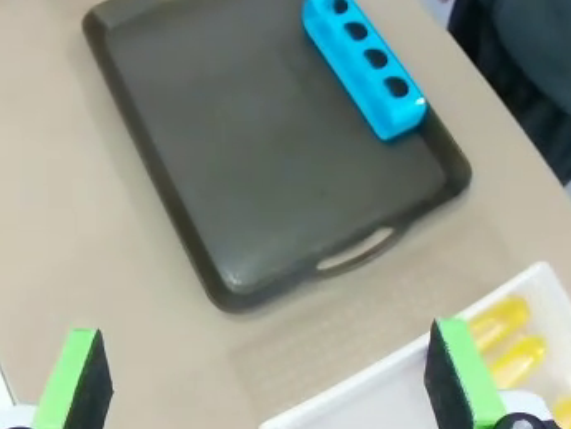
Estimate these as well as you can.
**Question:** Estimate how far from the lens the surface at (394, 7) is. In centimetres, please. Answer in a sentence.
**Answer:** The surface at (394, 7) is at a depth of 67.3 centimeters.

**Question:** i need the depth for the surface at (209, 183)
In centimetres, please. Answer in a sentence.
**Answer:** The surface at (209, 183) is at a depth of 59.9 centimeters.

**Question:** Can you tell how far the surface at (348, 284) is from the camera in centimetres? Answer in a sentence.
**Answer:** The image puts the surface at (348, 284) at a depth of 57.2 centimeters.

